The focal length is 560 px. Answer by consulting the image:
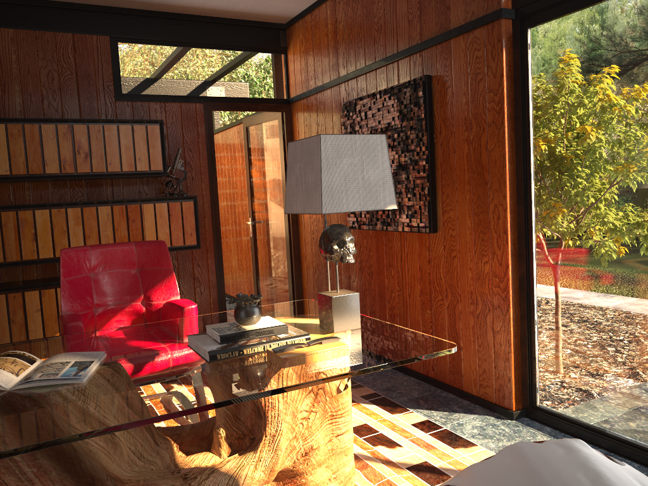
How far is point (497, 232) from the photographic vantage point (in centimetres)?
277

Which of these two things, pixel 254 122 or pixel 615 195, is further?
pixel 254 122

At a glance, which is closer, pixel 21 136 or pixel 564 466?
pixel 564 466

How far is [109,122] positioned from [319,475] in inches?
109

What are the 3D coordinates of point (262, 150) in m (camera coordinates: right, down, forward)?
(-0.56, -0.83, 5.05)

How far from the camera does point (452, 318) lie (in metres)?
3.12

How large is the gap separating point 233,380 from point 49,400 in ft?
1.65

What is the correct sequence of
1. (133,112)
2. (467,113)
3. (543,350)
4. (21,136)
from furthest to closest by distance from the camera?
(133,112) > (21,136) > (467,113) > (543,350)

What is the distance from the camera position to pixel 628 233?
2.25 metres

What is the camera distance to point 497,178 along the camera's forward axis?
8.97ft

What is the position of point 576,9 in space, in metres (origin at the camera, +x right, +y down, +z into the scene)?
(1.06, -0.98, 2.36)

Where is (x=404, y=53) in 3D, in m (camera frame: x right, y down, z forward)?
(0.47, -1.10, 3.26)

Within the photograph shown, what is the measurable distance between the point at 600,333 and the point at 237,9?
3346 millimetres

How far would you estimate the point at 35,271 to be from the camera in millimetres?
3875

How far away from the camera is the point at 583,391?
2.50 metres

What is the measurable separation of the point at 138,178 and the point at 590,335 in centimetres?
319

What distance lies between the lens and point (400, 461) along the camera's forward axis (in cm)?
241

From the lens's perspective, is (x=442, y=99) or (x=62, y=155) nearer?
(x=442, y=99)

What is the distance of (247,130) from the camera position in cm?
521

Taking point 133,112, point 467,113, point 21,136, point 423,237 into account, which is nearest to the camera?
point 467,113

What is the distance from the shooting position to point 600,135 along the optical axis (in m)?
2.32

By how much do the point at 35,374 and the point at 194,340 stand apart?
503 millimetres

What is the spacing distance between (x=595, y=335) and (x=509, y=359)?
465 millimetres
